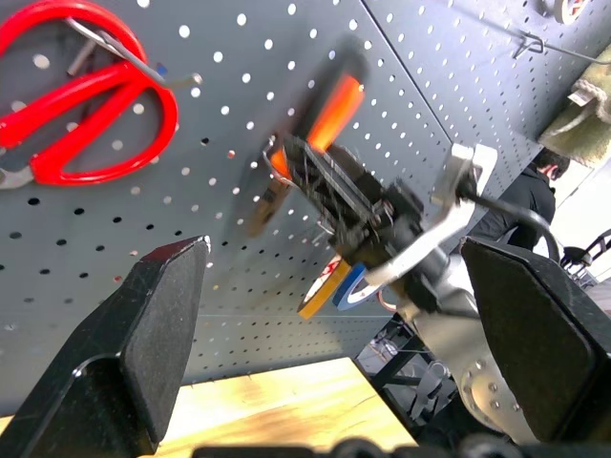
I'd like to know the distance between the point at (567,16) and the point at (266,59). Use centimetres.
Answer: Around 37 centimetres.
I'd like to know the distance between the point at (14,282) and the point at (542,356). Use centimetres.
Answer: Around 28 centimetres.
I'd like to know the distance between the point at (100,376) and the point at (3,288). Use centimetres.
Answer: Around 23 centimetres.
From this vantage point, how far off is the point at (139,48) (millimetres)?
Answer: Roughly 177 millimetres.
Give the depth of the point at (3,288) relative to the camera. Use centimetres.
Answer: Around 23 centimetres.
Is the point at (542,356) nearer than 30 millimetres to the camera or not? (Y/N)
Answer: N
